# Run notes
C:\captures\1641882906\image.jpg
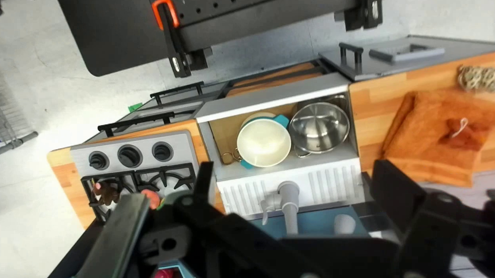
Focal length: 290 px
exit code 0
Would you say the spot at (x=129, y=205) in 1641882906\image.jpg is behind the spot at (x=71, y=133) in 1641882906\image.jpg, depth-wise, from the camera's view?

nope

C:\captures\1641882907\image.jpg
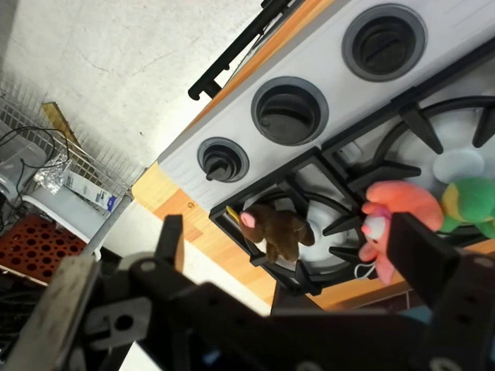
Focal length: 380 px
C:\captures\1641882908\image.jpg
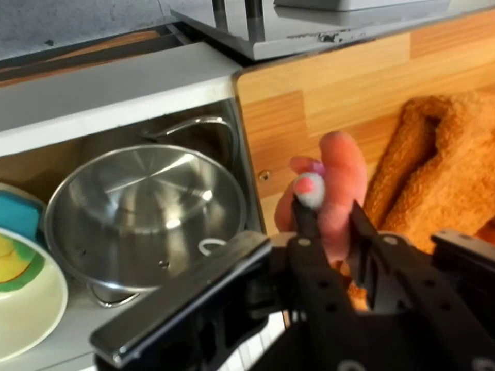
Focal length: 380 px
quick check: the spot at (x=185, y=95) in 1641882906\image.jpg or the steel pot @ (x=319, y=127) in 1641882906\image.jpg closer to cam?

the steel pot @ (x=319, y=127) in 1641882906\image.jpg

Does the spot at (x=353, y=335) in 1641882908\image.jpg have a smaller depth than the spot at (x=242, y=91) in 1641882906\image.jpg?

yep

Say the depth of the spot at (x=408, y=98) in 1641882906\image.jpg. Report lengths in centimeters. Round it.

about 56 cm

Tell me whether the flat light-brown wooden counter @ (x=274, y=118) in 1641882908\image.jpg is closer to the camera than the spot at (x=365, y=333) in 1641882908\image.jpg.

nope

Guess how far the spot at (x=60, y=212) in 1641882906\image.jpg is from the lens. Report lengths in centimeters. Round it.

about 153 cm

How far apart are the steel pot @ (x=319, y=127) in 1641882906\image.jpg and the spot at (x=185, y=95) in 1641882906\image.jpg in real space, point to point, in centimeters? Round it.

about 56 cm

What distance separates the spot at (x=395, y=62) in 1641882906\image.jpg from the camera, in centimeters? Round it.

about 63 cm

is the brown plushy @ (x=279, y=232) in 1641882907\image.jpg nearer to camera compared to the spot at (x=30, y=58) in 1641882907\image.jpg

yep

